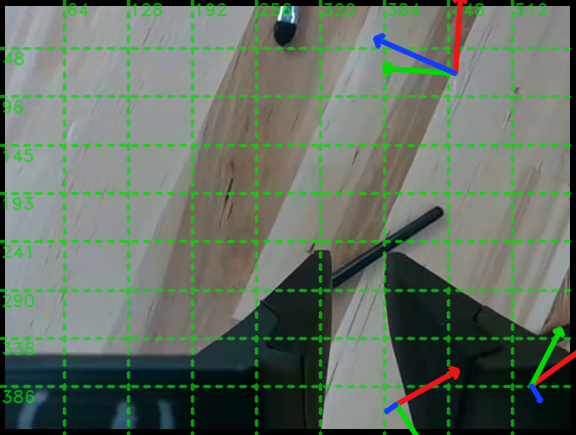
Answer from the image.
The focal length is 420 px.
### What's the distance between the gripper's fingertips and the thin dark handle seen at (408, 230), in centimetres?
7.6

